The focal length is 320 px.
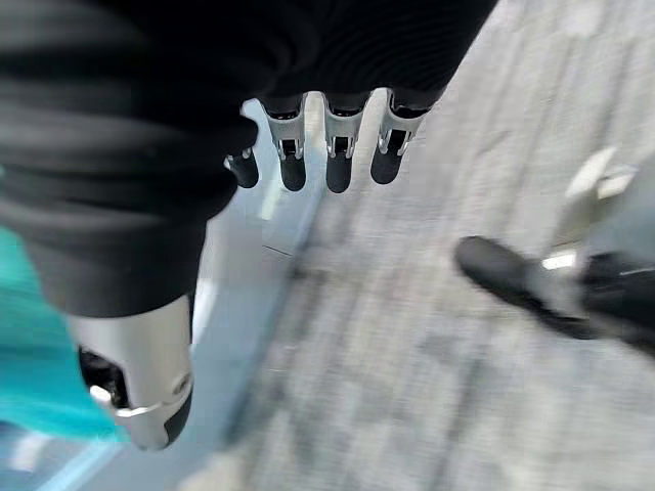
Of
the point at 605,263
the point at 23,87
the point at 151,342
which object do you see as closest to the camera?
the point at 23,87

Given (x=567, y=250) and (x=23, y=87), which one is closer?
(x=23, y=87)

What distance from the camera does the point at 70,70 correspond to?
39mm

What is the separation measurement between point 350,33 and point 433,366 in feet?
1.50

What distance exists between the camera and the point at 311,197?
18.99 inches

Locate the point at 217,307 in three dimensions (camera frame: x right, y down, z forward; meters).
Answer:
(-0.109, 0.054, 0.373)

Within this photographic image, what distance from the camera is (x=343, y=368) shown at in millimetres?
484

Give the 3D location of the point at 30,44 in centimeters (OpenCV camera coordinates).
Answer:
(-3.2, -2.5, 3.7)

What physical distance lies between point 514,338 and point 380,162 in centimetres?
37.5

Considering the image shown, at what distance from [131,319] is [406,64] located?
7.7cm

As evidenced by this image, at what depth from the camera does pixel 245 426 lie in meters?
0.52

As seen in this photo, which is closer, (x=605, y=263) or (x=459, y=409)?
(x=605, y=263)

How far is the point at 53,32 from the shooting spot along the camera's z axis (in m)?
0.04

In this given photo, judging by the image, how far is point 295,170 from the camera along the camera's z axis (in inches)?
6.72

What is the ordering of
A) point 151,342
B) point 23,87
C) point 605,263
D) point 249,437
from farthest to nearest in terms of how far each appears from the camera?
1. point 249,437
2. point 605,263
3. point 151,342
4. point 23,87

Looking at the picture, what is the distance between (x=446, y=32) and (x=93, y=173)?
0.226 feet

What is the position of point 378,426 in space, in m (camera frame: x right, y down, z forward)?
(0.094, 0.233, 0.457)

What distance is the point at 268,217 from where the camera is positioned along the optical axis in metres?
0.40

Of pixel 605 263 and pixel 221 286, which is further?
pixel 221 286

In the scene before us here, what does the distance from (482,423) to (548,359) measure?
0.12 meters

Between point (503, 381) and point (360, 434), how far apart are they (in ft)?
0.67

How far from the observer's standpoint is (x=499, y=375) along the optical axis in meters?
0.42

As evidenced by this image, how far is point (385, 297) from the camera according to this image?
48.2cm
